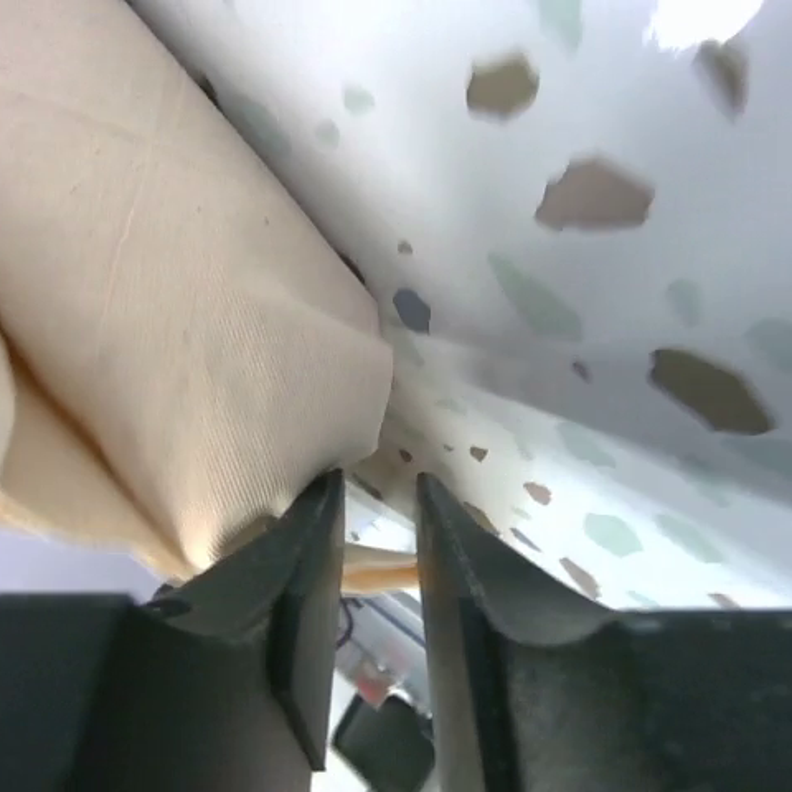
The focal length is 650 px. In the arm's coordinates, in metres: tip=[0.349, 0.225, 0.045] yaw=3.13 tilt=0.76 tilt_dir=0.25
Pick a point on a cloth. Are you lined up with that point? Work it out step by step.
Cloth: pixel (109, 342)
Spot straight below the gripper: (475, 385)
Offset right in the image ≈ -0.053 m
Offset up in the image ≈ 0.030 m
Image right, in the arm's axes = (cos(yaw), sin(yaw)) = (cos(3.13), sin(3.13)) = (-1.000, 0.012)
Image up, in the arm's axes = (-sin(yaw), cos(yaw)) = (-0.012, -1.000)
Move = offset right × image right + offset up × image up = -0.053 × (-1.000, 0.012) + 0.030 × (-0.012, -1.000) = (0.053, -0.031) m
Target = tip + move = (0.349, 0.225) + (0.053, -0.031) = (0.402, 0.194) m
Length of the move = √(0.053² + (-0.031)²) = 0.061 m
Lined up (within 0.02 m)? 0.061 ≥ 0.02, so no
